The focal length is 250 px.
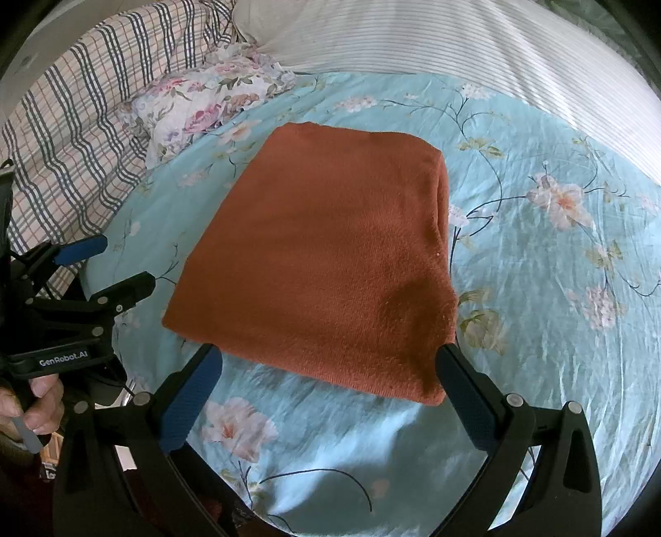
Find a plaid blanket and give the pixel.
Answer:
[74,124]

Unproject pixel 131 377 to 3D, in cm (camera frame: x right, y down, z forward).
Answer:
(-21.3, 11.4, 19.7)

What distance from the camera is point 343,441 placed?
0.143 metres

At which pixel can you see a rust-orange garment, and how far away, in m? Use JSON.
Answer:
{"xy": [326, 256], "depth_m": 0.191}

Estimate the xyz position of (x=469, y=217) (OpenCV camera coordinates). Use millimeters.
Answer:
(148, -58, 232)

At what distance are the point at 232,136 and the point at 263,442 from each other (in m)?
0.512

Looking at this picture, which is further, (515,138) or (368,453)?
(515,138)

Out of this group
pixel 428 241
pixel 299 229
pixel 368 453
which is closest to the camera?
pixel 368 453

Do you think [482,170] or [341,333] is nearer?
[341,333]

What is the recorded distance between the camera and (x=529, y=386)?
12.2cm

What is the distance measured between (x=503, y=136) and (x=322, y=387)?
0.416m

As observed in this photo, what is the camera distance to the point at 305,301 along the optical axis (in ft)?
0.579

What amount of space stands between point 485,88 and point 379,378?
0.545m

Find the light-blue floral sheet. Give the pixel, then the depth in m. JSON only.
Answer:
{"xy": [537, 289], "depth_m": 0.165}

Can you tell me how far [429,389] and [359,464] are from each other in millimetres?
71

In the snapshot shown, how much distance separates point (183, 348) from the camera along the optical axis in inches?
7.77

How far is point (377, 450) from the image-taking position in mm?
137

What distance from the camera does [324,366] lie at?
0.495 ft

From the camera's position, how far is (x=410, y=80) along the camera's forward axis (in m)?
0.387

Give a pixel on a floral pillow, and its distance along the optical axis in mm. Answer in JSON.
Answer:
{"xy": [205, 104], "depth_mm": 455}

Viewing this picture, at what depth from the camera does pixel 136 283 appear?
0.441 feet
